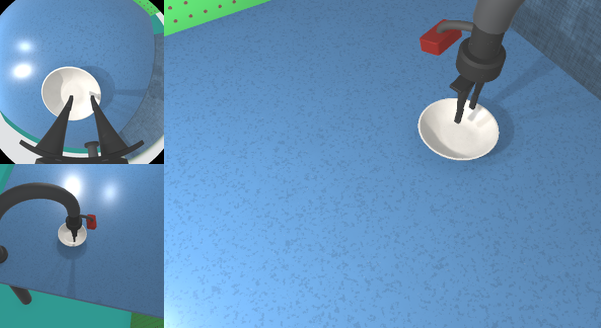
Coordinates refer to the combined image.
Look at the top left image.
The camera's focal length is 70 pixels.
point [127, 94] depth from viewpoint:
18 cm
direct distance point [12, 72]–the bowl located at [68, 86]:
24 cm
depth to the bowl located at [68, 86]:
16 cm
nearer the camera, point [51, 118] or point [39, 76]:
Point [39, 76]
